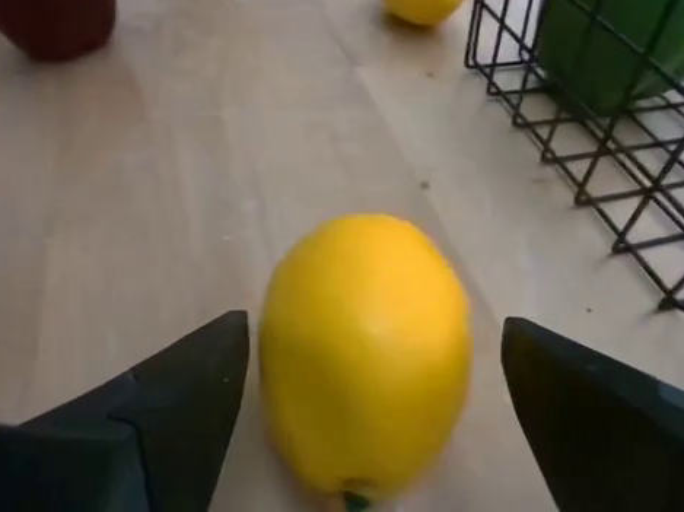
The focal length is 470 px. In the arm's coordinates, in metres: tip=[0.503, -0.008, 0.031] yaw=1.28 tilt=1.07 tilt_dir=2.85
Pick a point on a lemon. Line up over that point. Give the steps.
Lemon: at (365, 330)
Where the gripper would land: (382, 333)
Gap right in the picture ≈ -0.004 m
Gap up in the picture ≈ -0.010 m
Picture right, in the arm's axes = (cos(yaw), sin(yaw)) = (cos(1.28), sin(1.28)) = (0.287, 0.958)
Picture up, in the arm's axes = (-sin(yaw), cos(yaw)) = (-0.958, 0.287)
Move = gap right · picture right + gap up · picture up = -0.004 · (0.287, 0.958) + (-0.010) · (-0.958, 0.287) = (0.008, -0.007) m
New position = tip + move = (0.503, -0.008) + (0.008, -0.007) = (0.511, -0.015) m
Length of the move = √(0.008² + (-0.007)²) = 0.011 m
Lined up before the move (within 0.02 m)? 0.011 < 0.02, so yes
